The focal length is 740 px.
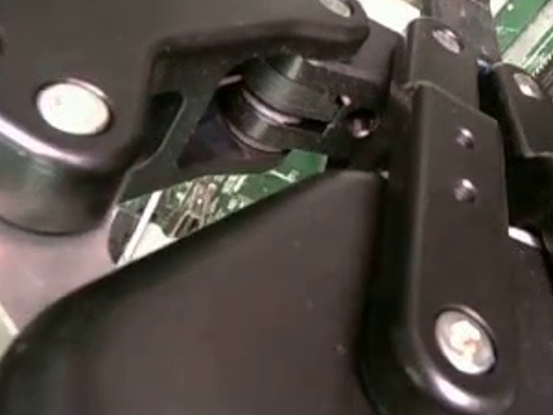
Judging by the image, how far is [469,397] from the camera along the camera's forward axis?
0.209 ft

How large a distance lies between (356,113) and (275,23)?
2.5cm

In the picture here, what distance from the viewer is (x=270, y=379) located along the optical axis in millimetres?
66

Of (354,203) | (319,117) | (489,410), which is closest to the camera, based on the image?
(489,410)

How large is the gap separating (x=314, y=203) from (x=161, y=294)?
2.4 centimetres

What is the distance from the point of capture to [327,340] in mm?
71

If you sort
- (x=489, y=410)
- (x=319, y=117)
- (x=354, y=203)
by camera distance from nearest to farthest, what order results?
(x=489, y=410)
(x=354, y=203)
(x=319, y=117)

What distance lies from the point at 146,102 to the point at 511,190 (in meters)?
0.059

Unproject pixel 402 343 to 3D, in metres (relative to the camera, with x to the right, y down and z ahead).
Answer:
(0.011, 0.012, 0.066)

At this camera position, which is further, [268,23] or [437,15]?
[437,15]

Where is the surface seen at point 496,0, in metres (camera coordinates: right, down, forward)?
(0.051, -0.048, 0.163)

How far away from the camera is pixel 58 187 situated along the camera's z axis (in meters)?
0.074

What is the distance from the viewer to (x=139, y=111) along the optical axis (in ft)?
0.268

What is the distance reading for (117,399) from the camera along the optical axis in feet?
0.194

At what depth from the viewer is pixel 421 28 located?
0.128 metres

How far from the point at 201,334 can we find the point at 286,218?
0.020 m

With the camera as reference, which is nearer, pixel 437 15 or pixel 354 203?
pixel 354 203

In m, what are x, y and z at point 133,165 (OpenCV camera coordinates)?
(-0.015, -0.005, 0.081)

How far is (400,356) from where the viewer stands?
0.214ft

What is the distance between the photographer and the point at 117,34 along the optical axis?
0.089 metres

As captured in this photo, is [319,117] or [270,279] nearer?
[270,279]

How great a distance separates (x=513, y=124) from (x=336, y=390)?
0.067 m
